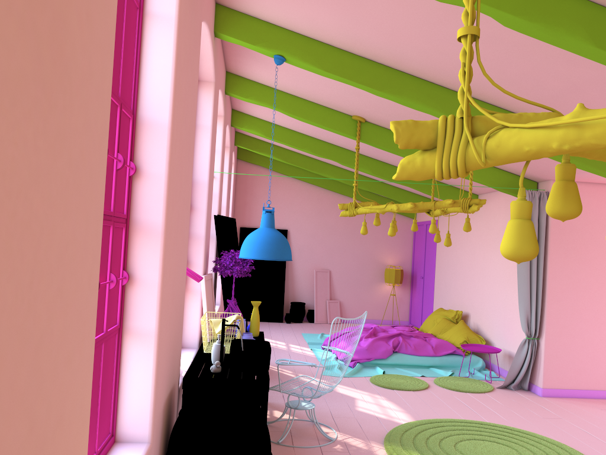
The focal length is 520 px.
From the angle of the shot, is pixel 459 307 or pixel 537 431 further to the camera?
pixel 459 307

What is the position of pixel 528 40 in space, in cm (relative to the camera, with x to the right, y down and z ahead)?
(169, -144, 392)

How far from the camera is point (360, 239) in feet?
42.6

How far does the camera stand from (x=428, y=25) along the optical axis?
418 cm

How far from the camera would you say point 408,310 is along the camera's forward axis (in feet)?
42.9

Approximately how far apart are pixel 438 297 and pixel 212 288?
6696mm

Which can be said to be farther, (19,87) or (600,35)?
(600,35)

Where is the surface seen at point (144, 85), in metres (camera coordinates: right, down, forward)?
(-0.89, -0.83, 2.95)

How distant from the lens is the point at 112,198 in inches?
102

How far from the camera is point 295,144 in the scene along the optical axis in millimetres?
9151

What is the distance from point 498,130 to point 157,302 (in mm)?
2067

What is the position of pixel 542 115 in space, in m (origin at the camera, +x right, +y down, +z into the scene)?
(0.72, -0.35, 1.58)

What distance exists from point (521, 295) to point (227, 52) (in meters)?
5.03

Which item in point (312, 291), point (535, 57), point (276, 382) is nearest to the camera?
point (535, 57)

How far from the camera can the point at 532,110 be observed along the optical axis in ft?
16.8

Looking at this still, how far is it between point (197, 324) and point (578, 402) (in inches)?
200

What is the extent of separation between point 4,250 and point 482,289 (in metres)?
8.88

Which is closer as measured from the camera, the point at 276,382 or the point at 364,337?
the point at 276,382

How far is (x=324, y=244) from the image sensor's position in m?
12.9

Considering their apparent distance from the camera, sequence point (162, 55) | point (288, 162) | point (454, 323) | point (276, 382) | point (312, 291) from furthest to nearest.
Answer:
1. point (312, 291)
2. point (288, 162)
3. point (454, 323)
4. point (276, 382)
5. point (162, 55)

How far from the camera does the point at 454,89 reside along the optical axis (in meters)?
5.24

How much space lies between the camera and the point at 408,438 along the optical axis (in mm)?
5040

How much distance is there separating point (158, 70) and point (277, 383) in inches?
196
